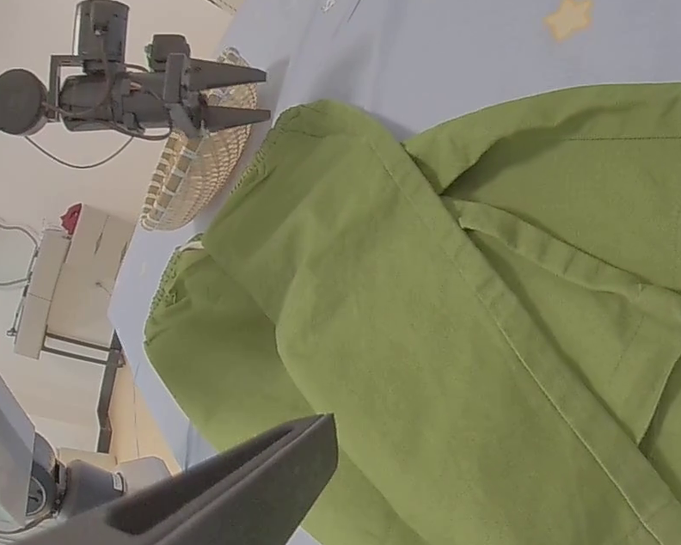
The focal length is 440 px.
Let me know the depth of the spot at <374, 58>.
15.7 in.
farther from camera: the spot at <203, 271> or the spot at <578, 247>?
The spot at <203, 271>.
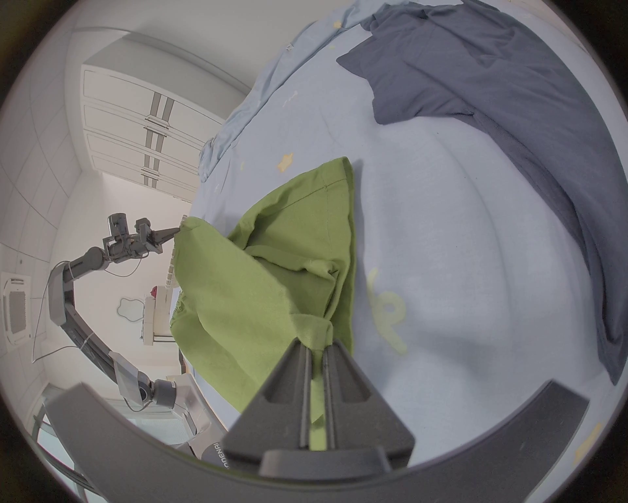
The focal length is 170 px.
Let me know the depth of the spot at <427, 371>.
2.7 in.
farther from camera: the spot at <338, 148> or the spot at <462, 197>?
The spot at <338, 148>.
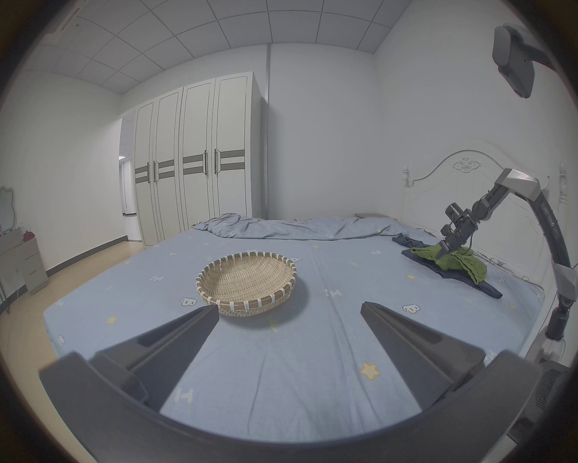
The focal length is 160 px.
Let me know the depth of the spot at <265, 222>.
43.6 in.
farther from camera: the spot at <293, 205> or the spot at <206, 209>?
The spot at <293, 205>.
